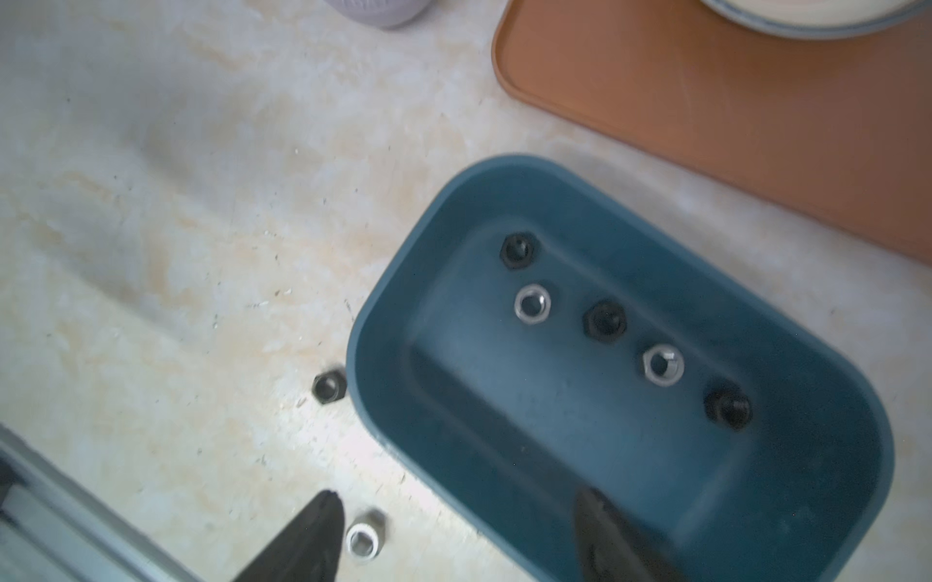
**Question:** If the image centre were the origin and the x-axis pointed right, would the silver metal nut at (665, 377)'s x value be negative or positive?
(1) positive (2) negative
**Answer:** 1

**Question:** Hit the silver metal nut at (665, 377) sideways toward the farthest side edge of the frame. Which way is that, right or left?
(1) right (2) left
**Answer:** 2

